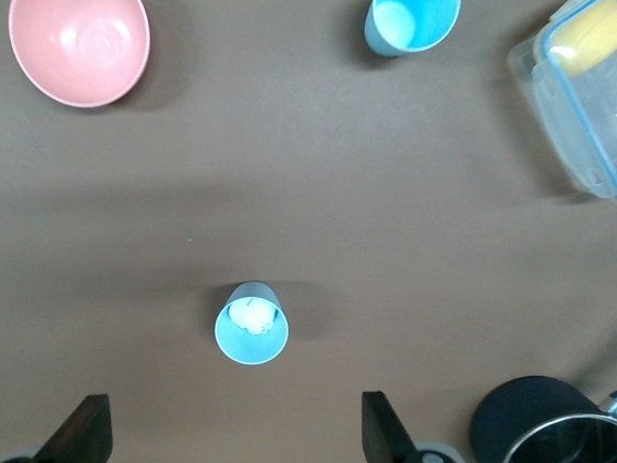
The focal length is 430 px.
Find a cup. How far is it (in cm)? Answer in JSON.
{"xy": [414, 10], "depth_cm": 43.7}
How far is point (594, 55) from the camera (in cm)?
39.3
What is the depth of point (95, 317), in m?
0.527
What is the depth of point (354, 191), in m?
0.490
